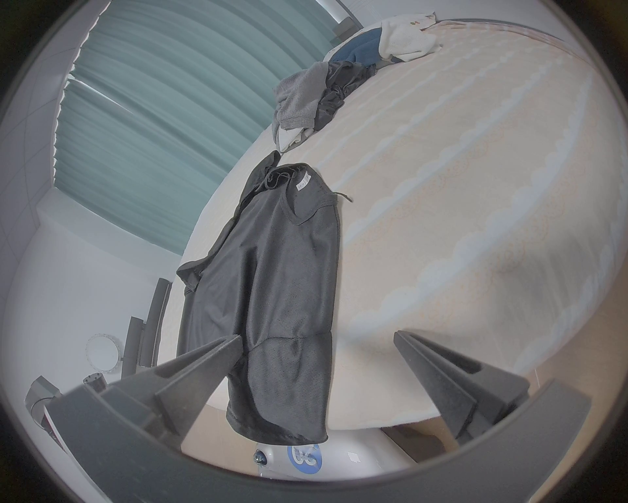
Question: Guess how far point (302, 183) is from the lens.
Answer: approximately 252mm

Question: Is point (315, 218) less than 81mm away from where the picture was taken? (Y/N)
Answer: N

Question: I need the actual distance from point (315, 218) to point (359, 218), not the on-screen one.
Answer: approximately 52mm

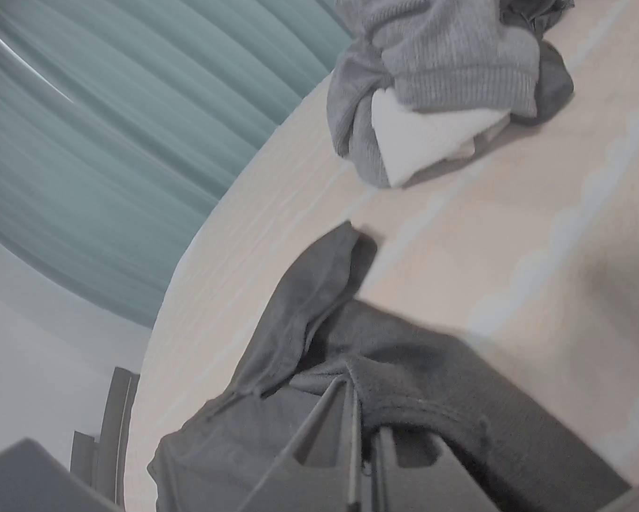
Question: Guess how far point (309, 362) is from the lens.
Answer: approximately 151mm

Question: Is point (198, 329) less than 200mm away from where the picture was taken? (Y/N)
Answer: N

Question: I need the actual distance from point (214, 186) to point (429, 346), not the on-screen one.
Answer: approximately 1559mm

